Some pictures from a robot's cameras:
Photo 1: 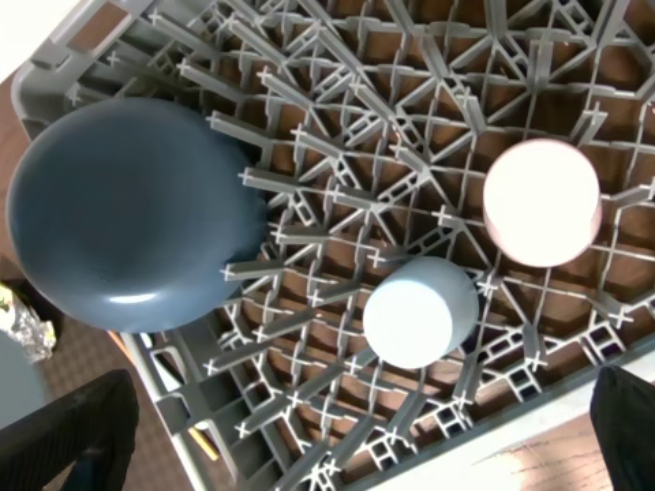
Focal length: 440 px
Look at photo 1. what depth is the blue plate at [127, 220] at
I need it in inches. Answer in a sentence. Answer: Seen from the camera, the blue plate at [127, 220] lies at a depth of 14 in.
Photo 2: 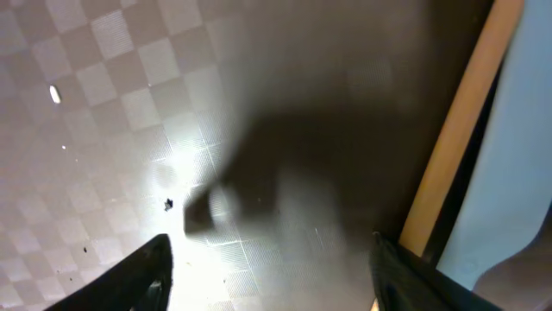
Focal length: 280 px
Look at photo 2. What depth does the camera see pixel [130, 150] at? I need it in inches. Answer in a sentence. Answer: From where the picture was taken, pixel [130, 150] is about 4 in away.
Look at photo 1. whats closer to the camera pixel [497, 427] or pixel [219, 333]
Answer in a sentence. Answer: Of pixel [497, 427] and pixel [219, 333], the camera is closer to pixel [497, 427].
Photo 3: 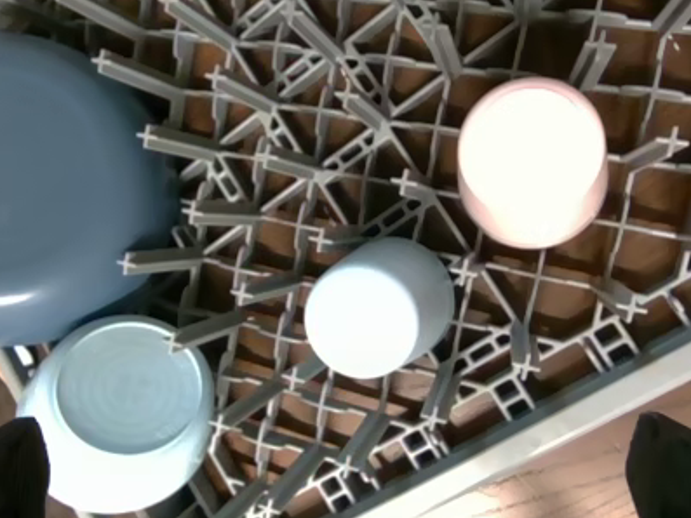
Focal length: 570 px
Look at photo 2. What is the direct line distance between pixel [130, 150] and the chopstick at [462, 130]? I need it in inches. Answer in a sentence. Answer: In the real scene, pixel [130, 150] and the chopstick at [462, 130] are separated by 4 in, point to point.
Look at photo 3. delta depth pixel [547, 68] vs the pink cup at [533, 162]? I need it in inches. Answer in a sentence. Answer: The range offset of pixel [547, 68] beyond the pink cup at [533, 162] is 4 in.
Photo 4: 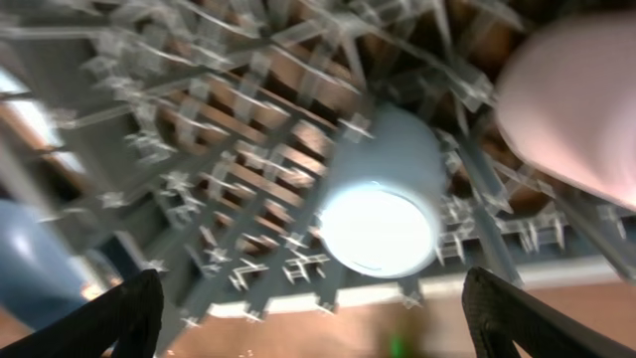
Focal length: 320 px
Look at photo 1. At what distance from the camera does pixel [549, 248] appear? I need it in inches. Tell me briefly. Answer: The camera sees pixel [549, 248] at a depth of 9 in.
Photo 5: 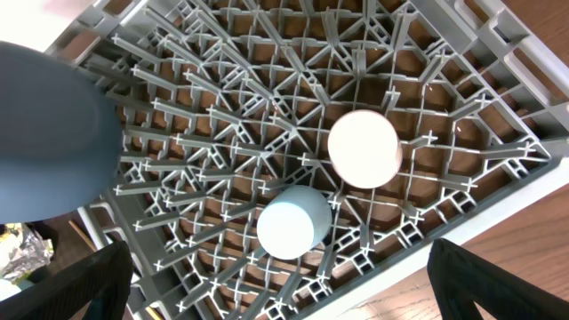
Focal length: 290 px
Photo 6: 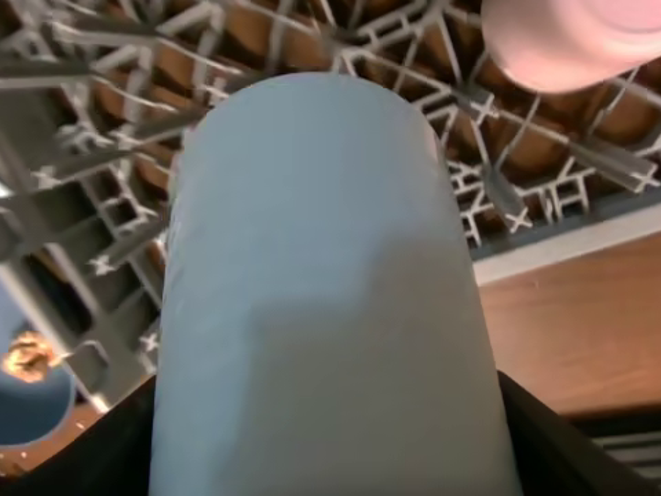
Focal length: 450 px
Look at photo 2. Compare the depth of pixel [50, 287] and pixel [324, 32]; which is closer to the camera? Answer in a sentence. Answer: Measured from the camera, the closer of pixel [50, 287] and pixel [324, 32] is pixel [324, 32].
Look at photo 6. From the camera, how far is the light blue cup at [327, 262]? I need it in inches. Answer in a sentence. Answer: The depth of the light blue cup at [327, 262] is 3 in.
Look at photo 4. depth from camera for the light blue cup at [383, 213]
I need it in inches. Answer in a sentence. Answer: Seen from the camera, the light blue cup at [383, 213] lies at a depth of 6 in.
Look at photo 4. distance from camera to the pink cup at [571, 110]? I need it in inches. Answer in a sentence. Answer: The pink cup at [571, 110] appears at a camera distance of 5 in.
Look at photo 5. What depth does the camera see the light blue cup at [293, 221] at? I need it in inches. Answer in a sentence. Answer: The camera is separated from the light blue cup at [293, 221] by 11 in.
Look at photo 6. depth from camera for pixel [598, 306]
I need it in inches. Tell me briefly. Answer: From the lens, pixel [598, 306] is about 12 in away.
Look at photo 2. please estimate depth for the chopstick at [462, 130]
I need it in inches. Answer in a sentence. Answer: The chopstick at [462, 130] lies at roughly 3 in from the camera.
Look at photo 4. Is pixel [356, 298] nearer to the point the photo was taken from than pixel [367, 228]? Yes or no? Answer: no
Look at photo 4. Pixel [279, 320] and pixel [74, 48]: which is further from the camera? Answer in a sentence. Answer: Comparing pixel [74, 48] and pixel [279, 320], the more distant object is pixel [279, 320].
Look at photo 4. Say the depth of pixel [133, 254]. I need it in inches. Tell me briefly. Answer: Pixel [133, 254] is at a depth of 10 in.
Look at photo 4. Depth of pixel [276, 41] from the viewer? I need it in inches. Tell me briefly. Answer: Pixel [276, 41] is at a depth of 8 in.
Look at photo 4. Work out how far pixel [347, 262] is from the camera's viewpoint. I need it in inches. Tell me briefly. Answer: Pixel [347, 262] is at a depth of 6 in.
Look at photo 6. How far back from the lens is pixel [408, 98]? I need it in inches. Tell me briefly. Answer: The distance from the camera to pixel [408, 98] is 10 in.
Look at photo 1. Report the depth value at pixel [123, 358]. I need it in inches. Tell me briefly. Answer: The photo places pixel [123, 358] at a depth of 20 in.
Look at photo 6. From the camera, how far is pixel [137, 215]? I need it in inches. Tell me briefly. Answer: In camera coordinates, pixel [137, 215] has a depth of 13 in.
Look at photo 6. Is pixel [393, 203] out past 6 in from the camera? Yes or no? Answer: no
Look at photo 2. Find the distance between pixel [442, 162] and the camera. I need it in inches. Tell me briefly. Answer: The photo places pixel [442, 162] at a depth of 3 in.
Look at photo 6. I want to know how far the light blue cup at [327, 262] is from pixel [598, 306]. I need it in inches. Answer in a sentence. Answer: Measured in 3D, the distance from the light blue cup at [327, 262] to pixel [598, 306] is 12 in.
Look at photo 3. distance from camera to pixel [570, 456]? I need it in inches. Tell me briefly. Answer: The camera is separated from pixel [570, 456] by 14 in.
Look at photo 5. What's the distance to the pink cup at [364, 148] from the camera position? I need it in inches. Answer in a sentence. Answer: The pink cup at [364, 148] is at a depth of 9 in.
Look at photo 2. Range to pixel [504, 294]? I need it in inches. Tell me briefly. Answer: The camera sees pixel [504, 294] at a depth of 4 in.
